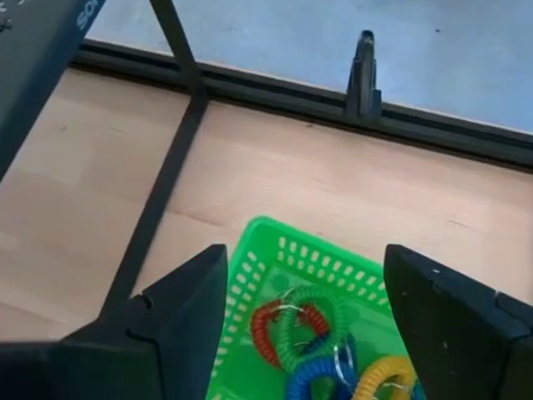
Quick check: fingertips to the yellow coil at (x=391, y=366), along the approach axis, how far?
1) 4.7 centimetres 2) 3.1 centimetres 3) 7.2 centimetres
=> 3
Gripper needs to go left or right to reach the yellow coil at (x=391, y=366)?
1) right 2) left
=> 1
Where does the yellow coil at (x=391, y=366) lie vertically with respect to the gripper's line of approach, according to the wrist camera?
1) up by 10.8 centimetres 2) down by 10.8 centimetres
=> 2
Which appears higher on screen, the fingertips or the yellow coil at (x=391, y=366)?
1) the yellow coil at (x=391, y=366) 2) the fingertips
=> 2
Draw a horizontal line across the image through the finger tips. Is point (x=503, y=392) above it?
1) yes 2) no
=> 2
